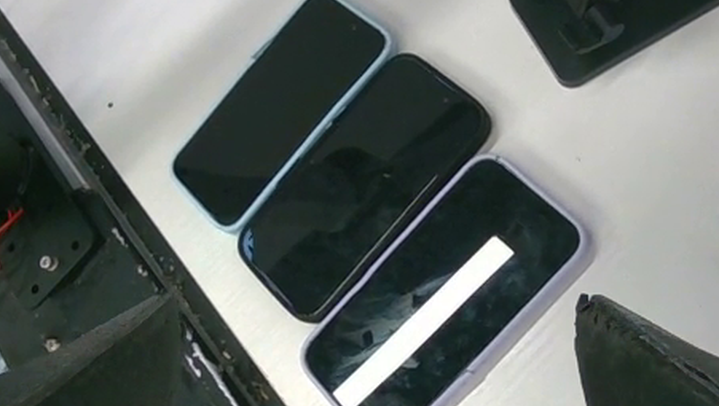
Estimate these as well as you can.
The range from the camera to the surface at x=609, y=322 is 12.5 centimetres.
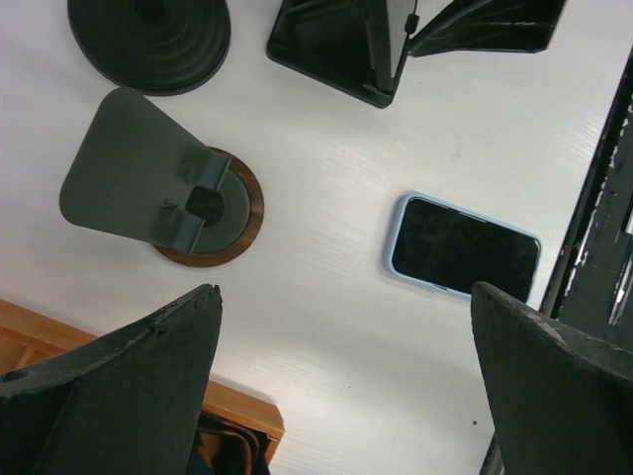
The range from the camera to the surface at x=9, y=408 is 5.9 centimetres.
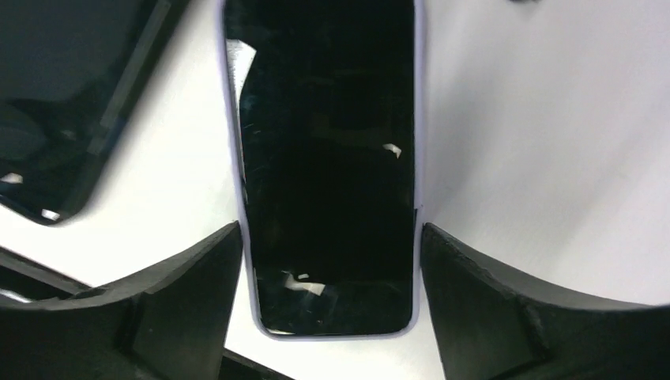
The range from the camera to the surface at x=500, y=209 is 14.8 centimetres.
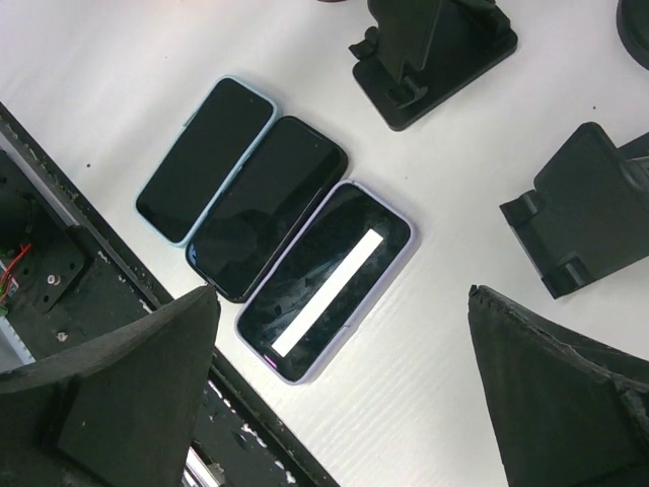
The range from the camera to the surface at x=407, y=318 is 31.2 centimetres.
